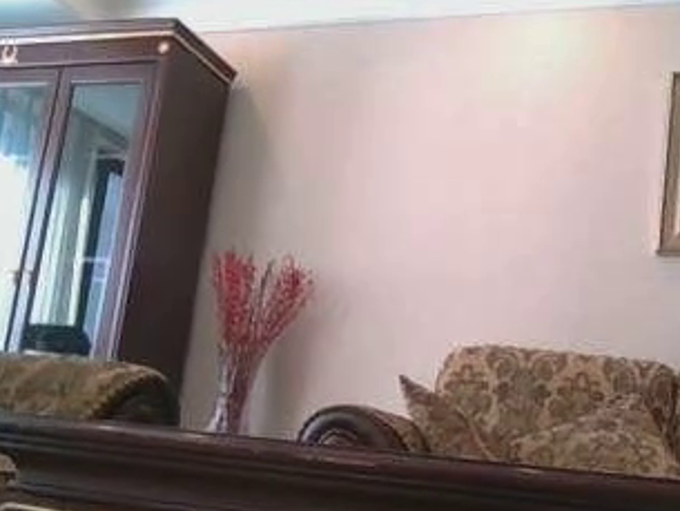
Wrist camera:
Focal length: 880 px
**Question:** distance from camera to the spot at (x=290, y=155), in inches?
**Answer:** 143.0 in.

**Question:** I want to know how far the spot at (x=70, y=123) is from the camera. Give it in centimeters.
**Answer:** 361.6 cm.

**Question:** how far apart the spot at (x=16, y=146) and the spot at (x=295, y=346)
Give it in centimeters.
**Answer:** 137.2 cm.

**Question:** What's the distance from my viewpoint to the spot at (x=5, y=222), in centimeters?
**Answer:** 366.8 cm.

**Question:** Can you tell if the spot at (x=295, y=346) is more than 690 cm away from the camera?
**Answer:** No.

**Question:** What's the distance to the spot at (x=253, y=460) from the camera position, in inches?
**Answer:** 35.6 in.

